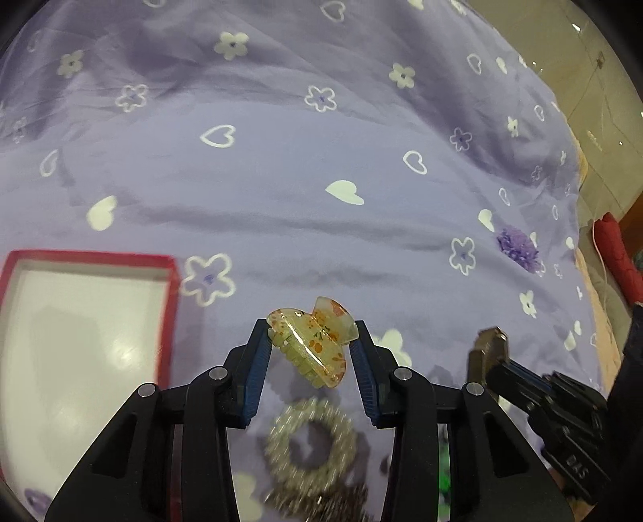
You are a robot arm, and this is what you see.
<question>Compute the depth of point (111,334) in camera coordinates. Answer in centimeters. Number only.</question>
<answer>13.0</answer>
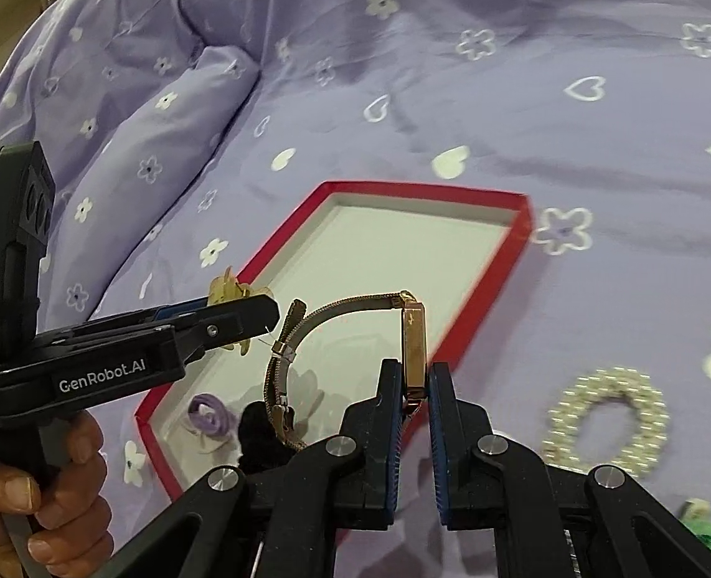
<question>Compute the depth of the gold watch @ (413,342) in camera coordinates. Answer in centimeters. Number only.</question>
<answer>11.8</answer>
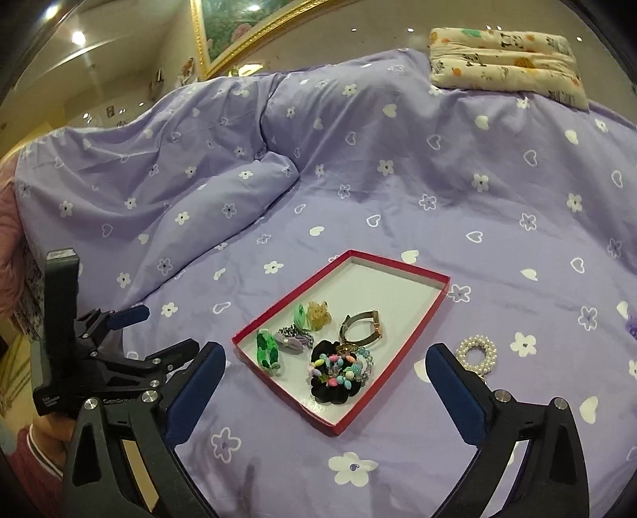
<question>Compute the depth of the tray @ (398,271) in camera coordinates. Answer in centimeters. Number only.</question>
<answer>42.5</answer>
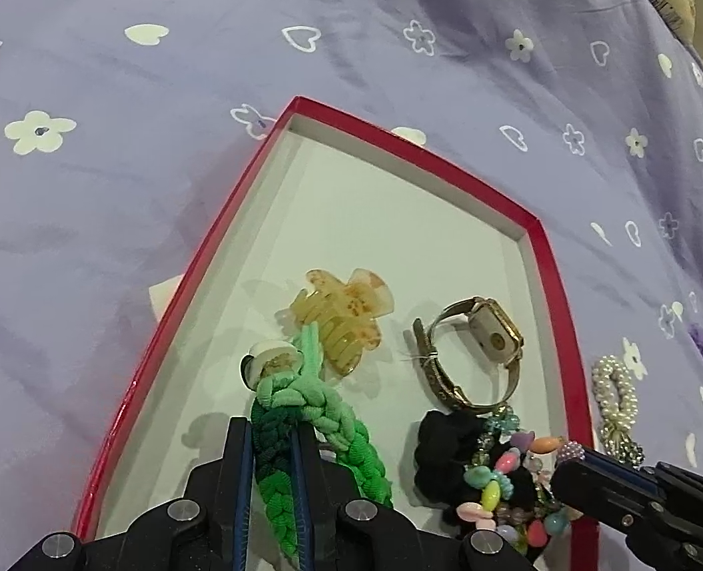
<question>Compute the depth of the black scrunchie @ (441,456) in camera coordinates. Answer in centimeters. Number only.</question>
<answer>15.2</answer>
